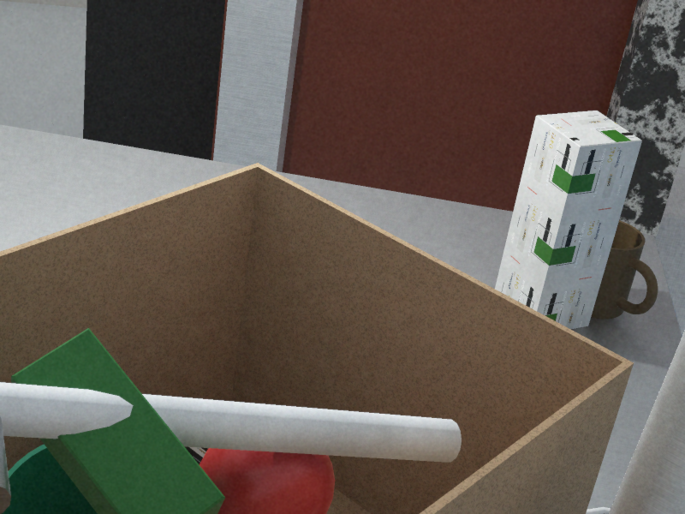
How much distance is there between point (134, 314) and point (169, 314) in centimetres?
3.4

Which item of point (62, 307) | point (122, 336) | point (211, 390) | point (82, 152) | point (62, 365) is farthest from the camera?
point (82, 152)

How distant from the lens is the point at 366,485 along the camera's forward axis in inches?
32.88

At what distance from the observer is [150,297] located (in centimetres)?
78.1

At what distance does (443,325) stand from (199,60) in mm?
1752

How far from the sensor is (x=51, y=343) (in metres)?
0.728

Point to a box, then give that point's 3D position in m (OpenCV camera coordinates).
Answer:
(567, 214), at (0.196, -0.037, 1.019)

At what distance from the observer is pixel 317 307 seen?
81.2cm

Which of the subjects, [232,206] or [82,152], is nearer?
[232,206]

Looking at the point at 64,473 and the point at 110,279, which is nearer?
the point at 64,473

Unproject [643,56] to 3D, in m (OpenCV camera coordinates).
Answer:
(0.510, -0.338, 1.977)

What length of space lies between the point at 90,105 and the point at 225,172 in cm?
127.0

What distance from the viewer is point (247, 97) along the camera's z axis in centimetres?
206.0

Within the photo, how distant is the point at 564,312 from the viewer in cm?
108.5

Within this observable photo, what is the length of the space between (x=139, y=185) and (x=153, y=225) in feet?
1.618

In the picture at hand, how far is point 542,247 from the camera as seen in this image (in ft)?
3.435

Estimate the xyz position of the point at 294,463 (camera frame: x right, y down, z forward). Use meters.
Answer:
(-0.026, 0.111, 0.630)

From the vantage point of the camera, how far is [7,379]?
711 millimetres
